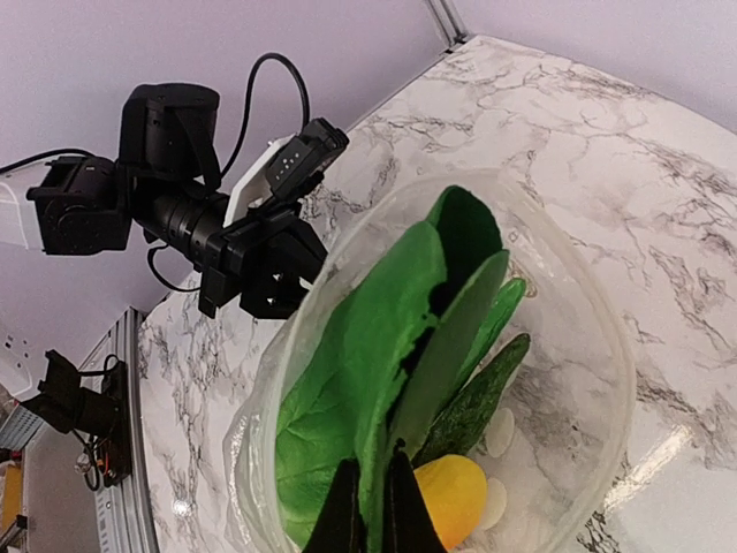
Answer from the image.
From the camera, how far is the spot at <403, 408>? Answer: 93 millimetres
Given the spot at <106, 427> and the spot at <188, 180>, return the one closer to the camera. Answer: The spot at <188, 180>
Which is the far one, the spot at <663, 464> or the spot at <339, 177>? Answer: The spot at <339, 177>
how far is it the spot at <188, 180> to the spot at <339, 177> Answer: 234 millimetres
